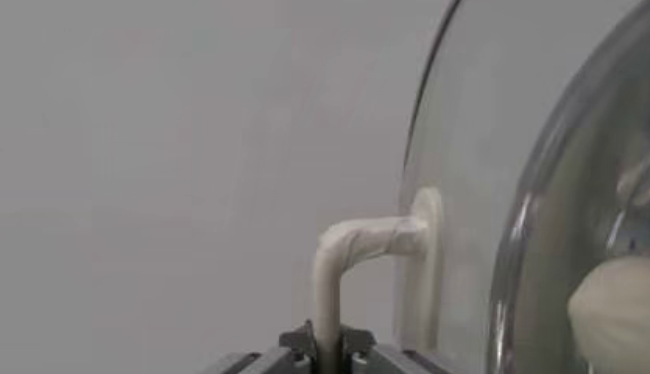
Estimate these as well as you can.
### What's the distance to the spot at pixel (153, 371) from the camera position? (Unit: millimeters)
About 498 mm.

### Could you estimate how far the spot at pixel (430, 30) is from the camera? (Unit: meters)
Close to 0.539 m.

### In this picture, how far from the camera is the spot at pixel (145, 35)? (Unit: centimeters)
I'd say 51.0 cm.

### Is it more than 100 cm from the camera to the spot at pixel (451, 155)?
no

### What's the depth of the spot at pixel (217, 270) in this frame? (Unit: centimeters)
Close to 50.9 cm.

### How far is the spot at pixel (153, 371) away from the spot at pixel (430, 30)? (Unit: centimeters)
It's about 44.7 cm.

